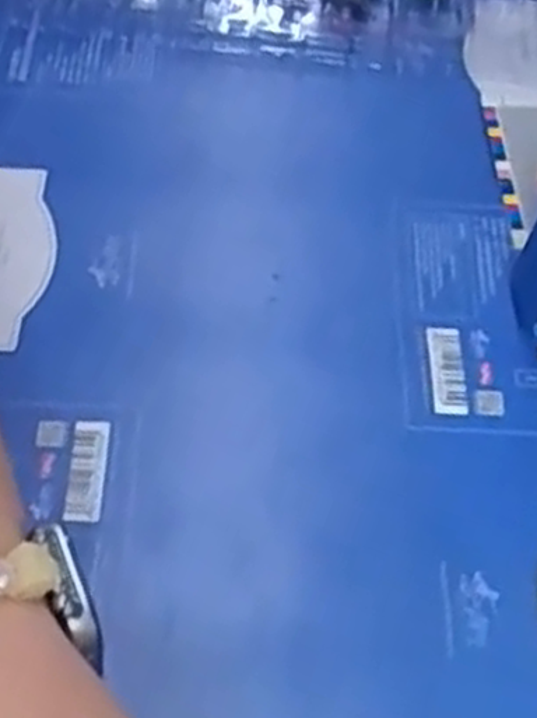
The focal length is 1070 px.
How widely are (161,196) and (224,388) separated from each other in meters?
0.081

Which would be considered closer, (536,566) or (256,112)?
(536,566)

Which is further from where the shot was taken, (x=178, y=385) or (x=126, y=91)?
(x=126, y=91)

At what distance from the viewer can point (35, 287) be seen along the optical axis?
368mm

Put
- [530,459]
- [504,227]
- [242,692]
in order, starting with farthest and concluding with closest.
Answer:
[504,227] > [530,459] > [242,692]

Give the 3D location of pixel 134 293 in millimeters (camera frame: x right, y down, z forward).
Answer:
(-46, -23, 367)

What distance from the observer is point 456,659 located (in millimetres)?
312

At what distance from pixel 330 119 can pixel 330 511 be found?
0.523 feet

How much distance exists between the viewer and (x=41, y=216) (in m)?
0.382

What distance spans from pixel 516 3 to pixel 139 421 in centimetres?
25.0

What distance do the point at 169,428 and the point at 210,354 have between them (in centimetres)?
3.0

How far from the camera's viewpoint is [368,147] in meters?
0.408

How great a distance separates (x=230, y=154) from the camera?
403mm

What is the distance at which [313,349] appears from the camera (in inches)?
14.34

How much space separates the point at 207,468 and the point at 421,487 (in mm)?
67

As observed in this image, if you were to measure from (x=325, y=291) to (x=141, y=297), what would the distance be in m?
0.064

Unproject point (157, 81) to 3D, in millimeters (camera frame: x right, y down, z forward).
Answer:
(-45, -111, 420)

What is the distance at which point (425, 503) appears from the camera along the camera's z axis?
1.100ft

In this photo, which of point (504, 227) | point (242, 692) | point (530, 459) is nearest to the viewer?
point (242, 692)

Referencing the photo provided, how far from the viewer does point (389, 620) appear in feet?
1.038

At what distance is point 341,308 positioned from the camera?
0.371 metres

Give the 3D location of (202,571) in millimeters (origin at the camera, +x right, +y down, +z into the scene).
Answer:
(-20, 62, 324)
